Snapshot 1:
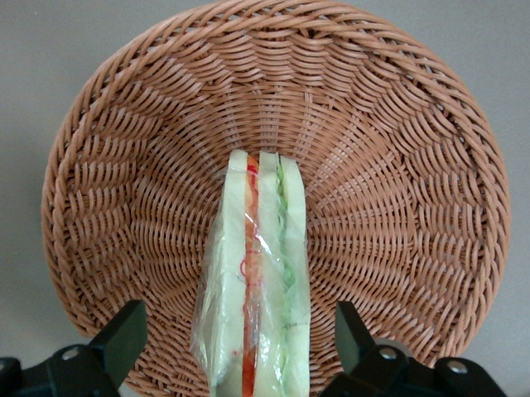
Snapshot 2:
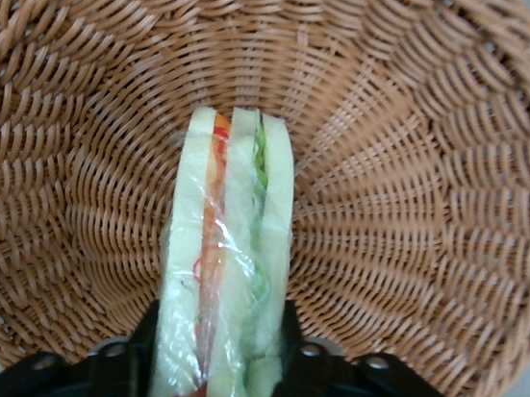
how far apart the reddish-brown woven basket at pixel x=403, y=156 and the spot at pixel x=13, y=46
It comes to 19 centimetres.

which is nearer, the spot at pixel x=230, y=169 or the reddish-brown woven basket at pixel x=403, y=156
The spot at pixel x=230, y=169, by the look of it.

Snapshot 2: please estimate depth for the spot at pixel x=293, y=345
12 centimetres.

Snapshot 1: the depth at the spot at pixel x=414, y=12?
That's 21 centimetres.

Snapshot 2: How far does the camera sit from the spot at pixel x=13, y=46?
The camera is 15 centimetres from the spot at pixel x=13, y=46.

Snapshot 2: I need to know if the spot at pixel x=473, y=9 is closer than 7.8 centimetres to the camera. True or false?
false

